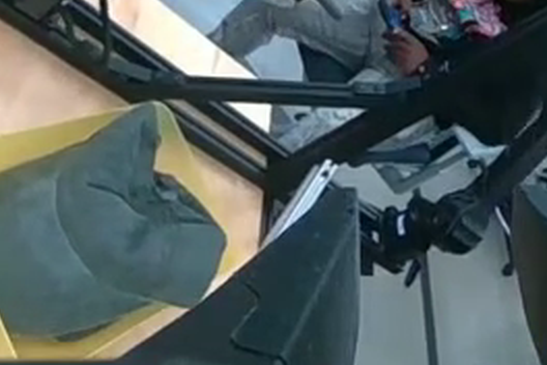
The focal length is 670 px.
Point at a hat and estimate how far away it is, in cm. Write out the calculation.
Pixel: (96, 241)
Edges: (53, 154), (130, 313)
Apparent span = sqrt((130 - 53)^2 + (313 - 154)^2) = 177 px
Real span ≈ 14.7 cm
Depth = focal length * real span / apparent span = 670 * 14.7 / 177 = 55.6 cm
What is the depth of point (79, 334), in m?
0.54
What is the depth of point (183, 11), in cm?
223.8
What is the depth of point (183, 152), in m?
0.71
